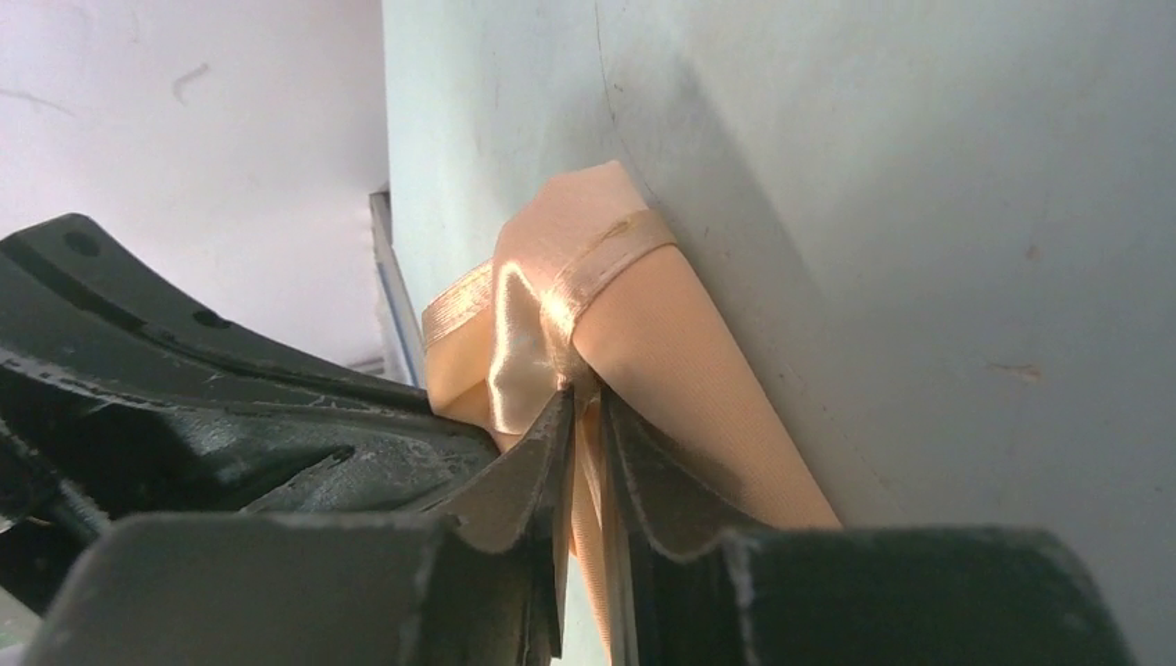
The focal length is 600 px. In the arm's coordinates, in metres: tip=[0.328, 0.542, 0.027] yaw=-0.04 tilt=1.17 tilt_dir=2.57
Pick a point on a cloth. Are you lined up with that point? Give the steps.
Cloth: pixel (581, 311)
Where the gripper would land if lowered straight down: (586, 400)
Offset right in the picture ≈ 0.023 m
Offset up in the picture ≈ 0.034 m
Picture right, in the arm's axes = (cos(yaw), sin(yaw)) = (cos(-0.04), sin(-0.04)) = (0.999, -0.040)
Picture up, in the arm's axes = (-sin(yaw), cos(yaw)) = (0.040, 0.999)
Move = offset right * picture right + offset up * picture up = 0.023 * (0.999, -0.040) + 0.034 * (0.040, 0.999) = (0.024, 0.033) m
Target = tip + move = (0.328, 0.542) + (0.024, 0.033) = (0.352, 0.575) m
Length of the move = sqrt(0.024^2 + 0.033^2) = 0.041 m
Lined up (within 0.02 m)? 0.041 >= 0.02, so no
